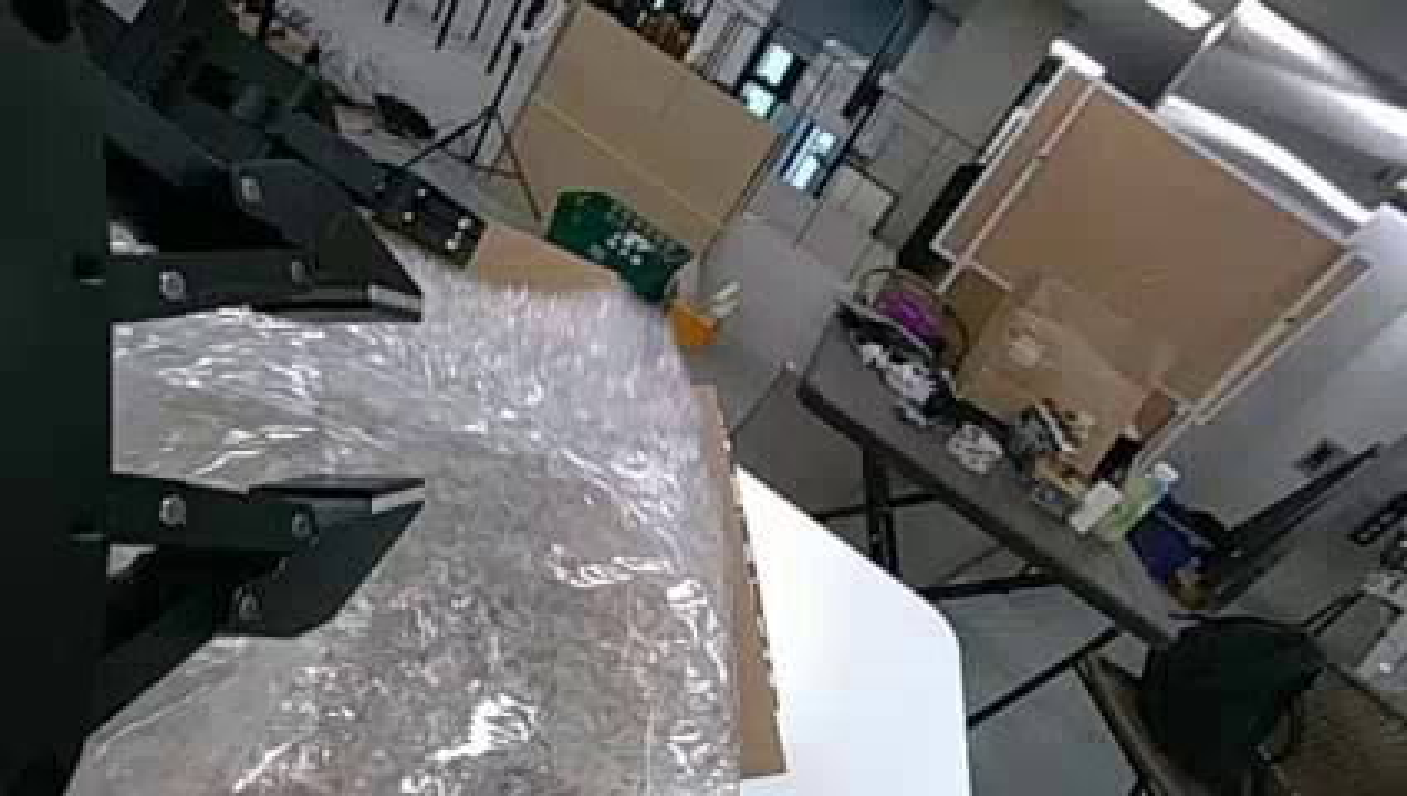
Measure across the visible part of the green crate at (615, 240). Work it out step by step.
True span ≈ 59.4 cm
Edge pixels: (558, 204), (670, 275)
Span in pixels = √((670 − 558)² + (275 − 204)²) = 133 px
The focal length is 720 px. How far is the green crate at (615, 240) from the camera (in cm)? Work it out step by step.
Depth = focal length × true span ÷ span in pixels = 720 × 59.4 ÷ 133 = 321.6 cm
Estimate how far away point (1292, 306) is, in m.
2.959
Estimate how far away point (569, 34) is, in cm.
326.5
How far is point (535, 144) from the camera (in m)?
3.451
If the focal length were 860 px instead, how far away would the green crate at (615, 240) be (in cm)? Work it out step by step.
Depth = focal length × true span ÷ span in pixels = 860 × 59.4 ÷ 133 = 384.1 cm
